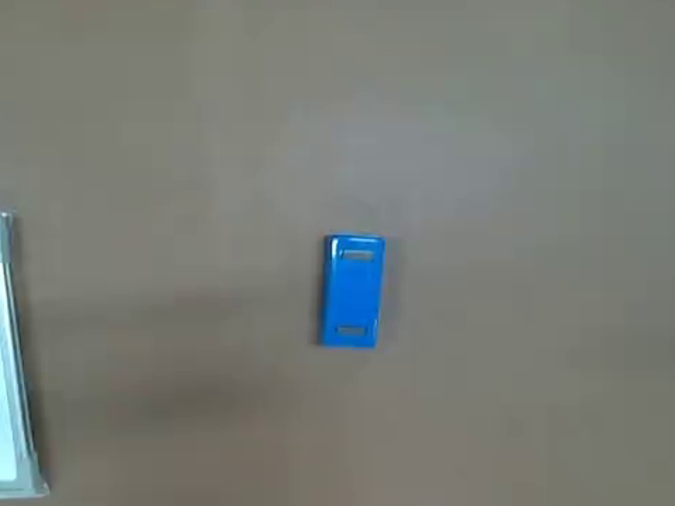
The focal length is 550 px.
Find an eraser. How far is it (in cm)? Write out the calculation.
Position in the image: (353, 288)
Opposite edges: (348, 347), (355, 235)
Apparent size = √((355 - 348)² + (347 - 235)²) = 112 px
Actual size ≈ 10.8 cm
Distance from the camera = focal length × actual size / apparent size = 550 × 10.8 / 112 = 53.0 cm
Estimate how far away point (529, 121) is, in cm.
52.4
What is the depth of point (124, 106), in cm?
52.1
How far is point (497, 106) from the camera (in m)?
0.522
